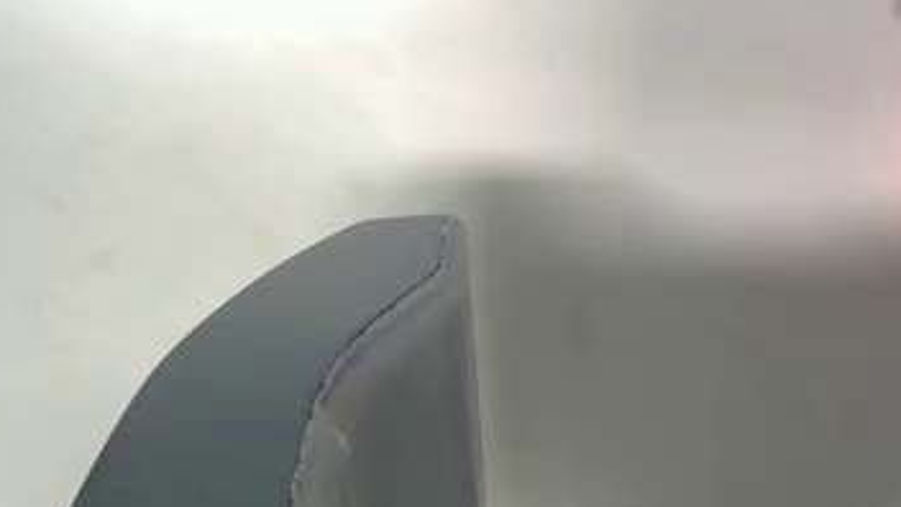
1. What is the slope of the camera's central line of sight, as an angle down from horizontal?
59 degrees
